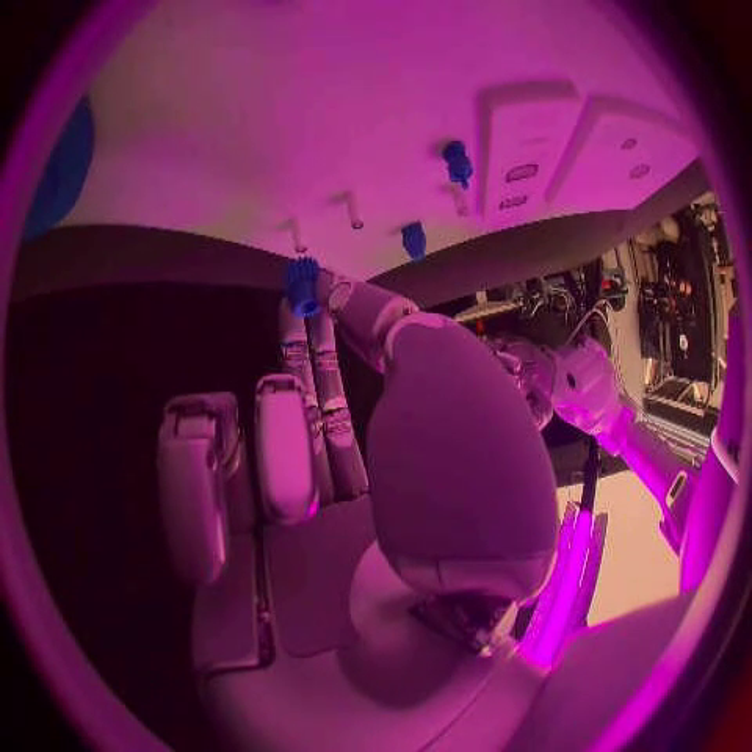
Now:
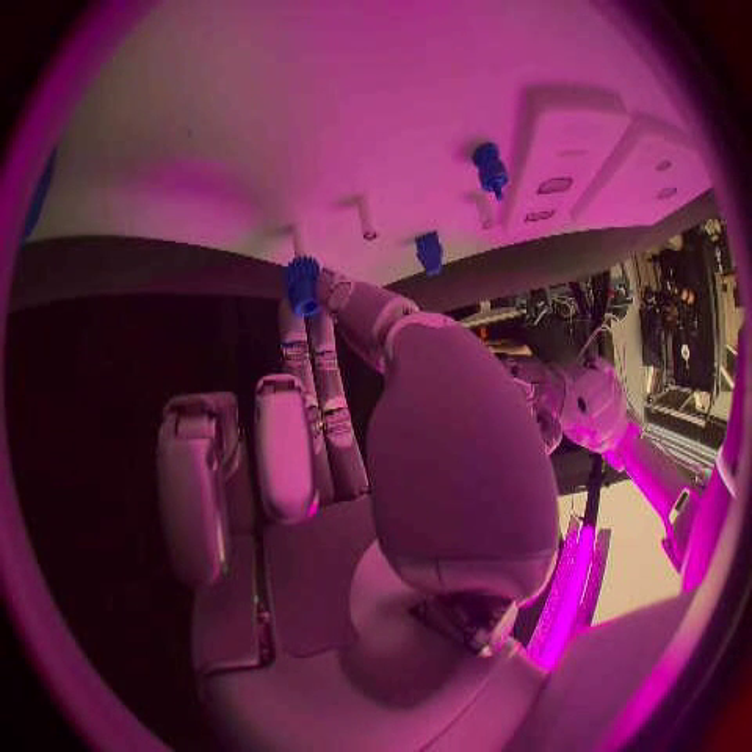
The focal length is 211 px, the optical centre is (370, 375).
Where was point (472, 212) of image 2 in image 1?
[448, 202]
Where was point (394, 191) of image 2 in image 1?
[375, 187]
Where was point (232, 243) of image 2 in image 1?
[237, 235]
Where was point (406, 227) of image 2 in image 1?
[392, 218]
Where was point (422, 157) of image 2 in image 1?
[397, 156]
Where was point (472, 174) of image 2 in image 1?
[443, 168]
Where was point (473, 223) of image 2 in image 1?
[451, 212]
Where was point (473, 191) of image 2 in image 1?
[447, 183]
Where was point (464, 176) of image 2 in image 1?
[437, 170]
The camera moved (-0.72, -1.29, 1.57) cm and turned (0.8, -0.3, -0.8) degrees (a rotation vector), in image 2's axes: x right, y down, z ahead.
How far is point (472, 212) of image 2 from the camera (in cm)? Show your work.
In image 1: (448, 202)
Lens distortion: too large to triangulate
Depth ≈ 11.8 cm
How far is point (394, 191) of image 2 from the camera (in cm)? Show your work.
In image 1: (375, 187)
Lens distortion: too large to triangulate
Depth ≈ 9.4 cm
